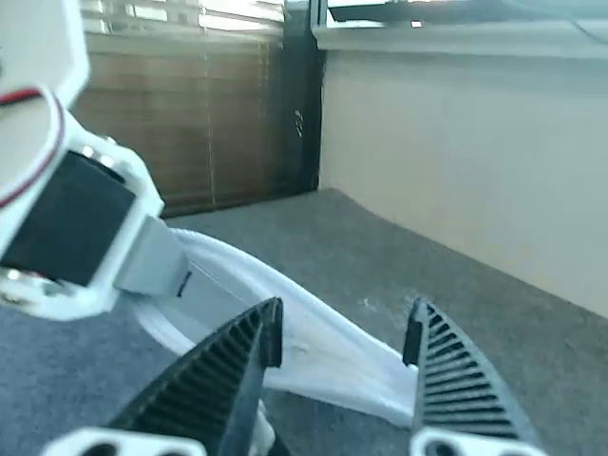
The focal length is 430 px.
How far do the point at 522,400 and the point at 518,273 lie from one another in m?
0.189

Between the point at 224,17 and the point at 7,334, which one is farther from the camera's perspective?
the point at 224,17

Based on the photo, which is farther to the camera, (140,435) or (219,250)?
(219,250)

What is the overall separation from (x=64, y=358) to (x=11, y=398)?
4.6 centimetres

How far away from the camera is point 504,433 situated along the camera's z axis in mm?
77

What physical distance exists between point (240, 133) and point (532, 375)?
0.487m

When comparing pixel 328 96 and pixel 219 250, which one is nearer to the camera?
pixel 219 250

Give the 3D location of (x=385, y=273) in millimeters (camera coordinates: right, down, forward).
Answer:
(80, 51, 488)

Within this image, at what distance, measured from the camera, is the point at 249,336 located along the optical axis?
0.110 metres

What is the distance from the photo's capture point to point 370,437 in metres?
0.280

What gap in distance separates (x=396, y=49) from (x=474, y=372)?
48.5 cm

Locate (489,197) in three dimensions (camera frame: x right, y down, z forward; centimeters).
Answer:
(19.5, -3.5, 47.8)

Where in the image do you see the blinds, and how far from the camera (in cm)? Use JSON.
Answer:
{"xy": [172, 105], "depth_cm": 58.1}

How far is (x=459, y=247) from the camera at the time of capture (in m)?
0.529

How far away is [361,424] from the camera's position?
288 millimetres

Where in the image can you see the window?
[228, 16]

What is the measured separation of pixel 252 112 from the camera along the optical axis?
2.092ft

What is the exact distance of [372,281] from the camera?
0.469m

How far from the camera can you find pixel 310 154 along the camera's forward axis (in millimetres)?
710
